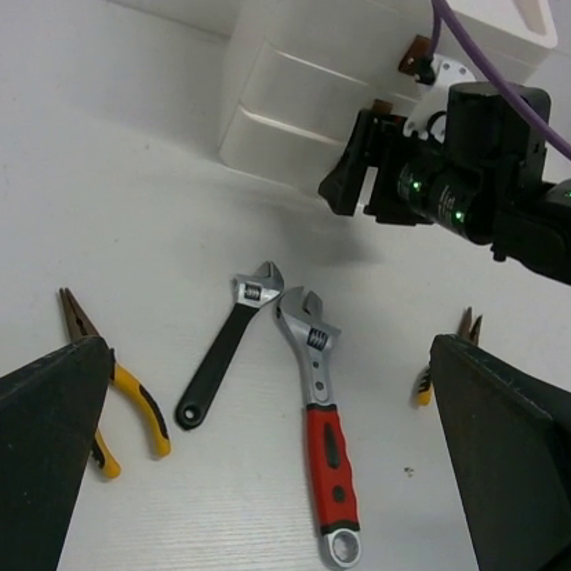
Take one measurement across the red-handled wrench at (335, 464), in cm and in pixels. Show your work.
Real span ≈ 24.7 cm
Edges: (300, 287), (355, 564)
Span in pixels = √((355 - 300)² + (564 - 287)²) = 282 px
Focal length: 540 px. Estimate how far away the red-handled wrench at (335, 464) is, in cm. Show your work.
Distance = focal length · real span / span in pixels = 540 · 24.7 / 282 = 47.3 cm
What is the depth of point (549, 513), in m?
0.083
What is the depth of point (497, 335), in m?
0.616
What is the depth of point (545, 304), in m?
0.682
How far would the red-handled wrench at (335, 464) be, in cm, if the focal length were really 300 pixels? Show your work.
Distance = focal length · real span / span in pixels = 300 · 24.7 / 282 = 26.3 cm
